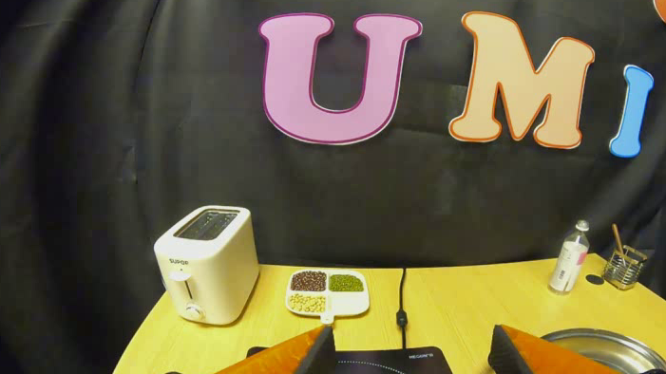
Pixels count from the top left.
What distance separates point (422, 238) from the camera? Answer in cm. Around 62.6 centimetres.
Depth estimate for point (254, 305), please. Answer in cm. Around 50.6 centimetres.
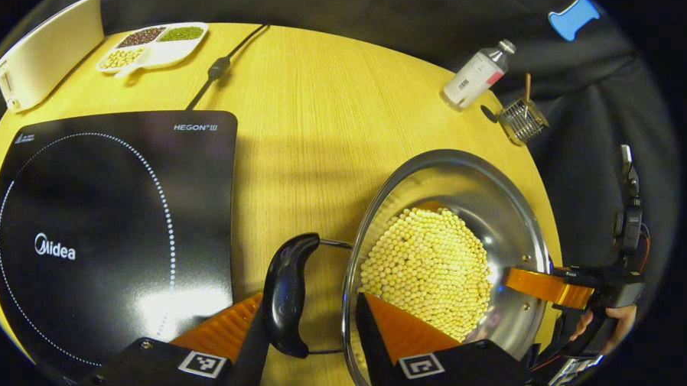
What distance separates point (463, 311) from the camera? Answer in cm. Around 19.8 centimetres.
Depth estimate for point (207, 313), please. Answer in cm. Around 10.3 centimetres.
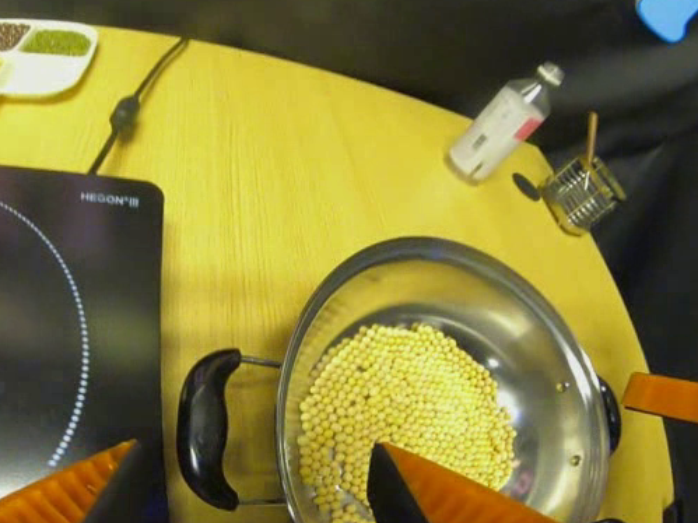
What distance separates point (4, 46) from the camera? Answer in cm. Around 28.9 centimetres.
Depth estimate for point (400, 302), please. Answer in cm. Around 29.3 centimetres.
